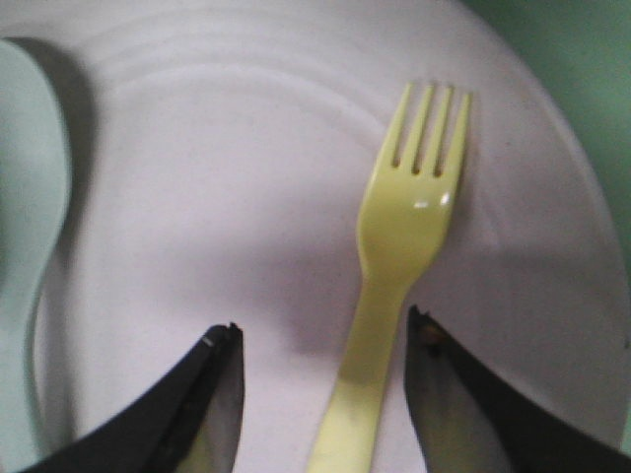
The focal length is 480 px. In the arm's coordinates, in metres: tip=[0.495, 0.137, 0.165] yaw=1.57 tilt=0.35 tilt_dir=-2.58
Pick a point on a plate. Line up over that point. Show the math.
Plate: pixel (228, 218)
Spot straight below the gripper: (345, 320)
Offset right in the image ≈ -0.038 m
Offset up in the image ≈ 0.032 m
Image right, in the arm's axes = (cos(yaw), sin(yaw)) = (cos(1.57), sin(1.57)) = (0.001, 1.000)
Image up, in the arm's axes = (-sin(yaw), cos(yaw)) = (-1.000, 0.001)
Move = offset right × image right + offset up × image up = -0.038 × (0.001, 1.000) + 0.032 × (-1.000, 0.001) = (-0.032, -0.038) m
New position = tip + move = (0.495, 0.137) + (-0.032, -0.038) = (0.463, 0.099) m
Distance to move = √((-0.032)² + (-0.038)²) = 0.050 m
Lined up already (within 0.02 m)? 0.050 ≥ 0.02, so no
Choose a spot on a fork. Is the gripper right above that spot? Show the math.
Fork: pixel (399, 267)
Spot straight below the gripper: (345, 320)
Offset right in the image ≈ 0.017 m
Offset up in the image ≈ 0.017 m
Image right, in the arm's axes = (cos(yaw), sin(yaw)) = (cos(1.57), sin(1.57)) = (0.001, 1.000)
Image up, in the arm's axes = (-sin(yaw), cos(yaw)) = (-1.000, 0.001)
Move = offset right × image right + offset up × image up = 0.017 × (0.001, 1.000) + 0.017 × (-1.000, 0.001) = (-0.017, 0.017) m
New position = tip + move = (0.495, 0.137) + (-0.017, 0.017) = (0.478, 0.154) m
Distance to move = √((-0.017)² + 0.017²) = 0.024 m
Lined up (within 0.02 m)? 0.024 ≥ 0.02, so no
